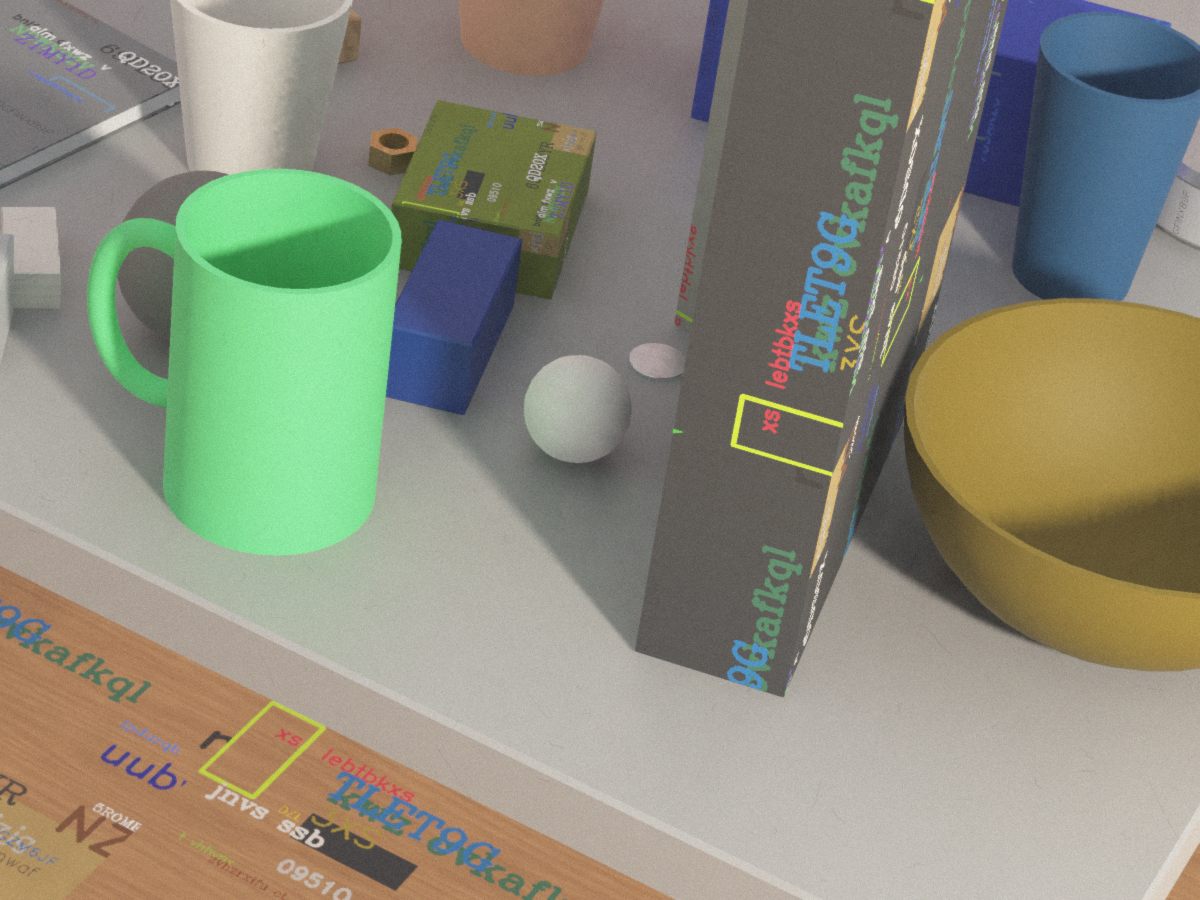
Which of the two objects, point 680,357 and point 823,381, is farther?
point 680,357

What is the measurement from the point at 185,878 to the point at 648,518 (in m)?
0.951

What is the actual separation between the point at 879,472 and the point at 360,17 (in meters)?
0.374

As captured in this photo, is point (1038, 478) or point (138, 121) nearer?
point (1038, 478)

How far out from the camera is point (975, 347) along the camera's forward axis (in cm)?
112.2

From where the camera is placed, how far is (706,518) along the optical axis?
1011 millimetres

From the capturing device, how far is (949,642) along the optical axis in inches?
42.50

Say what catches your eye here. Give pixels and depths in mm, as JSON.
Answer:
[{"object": "box", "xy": [498, 186], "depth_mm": 1222}]

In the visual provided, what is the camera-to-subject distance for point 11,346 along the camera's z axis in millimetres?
1149

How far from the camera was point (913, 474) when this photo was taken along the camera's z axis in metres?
1.059

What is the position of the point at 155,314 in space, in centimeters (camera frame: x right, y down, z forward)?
(-16.5, -5.0, 113.1)

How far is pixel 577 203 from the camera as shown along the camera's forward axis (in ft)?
4.082

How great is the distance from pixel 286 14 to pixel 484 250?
15.5cm

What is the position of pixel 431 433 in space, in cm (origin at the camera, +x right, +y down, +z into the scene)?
(-6.3, -0.6, 113.8)

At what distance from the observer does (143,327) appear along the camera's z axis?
1169 mm

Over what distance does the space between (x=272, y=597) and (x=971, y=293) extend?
14.02 inches

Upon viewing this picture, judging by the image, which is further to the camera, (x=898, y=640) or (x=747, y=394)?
(x=898, y=640)

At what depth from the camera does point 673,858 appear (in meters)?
0.992
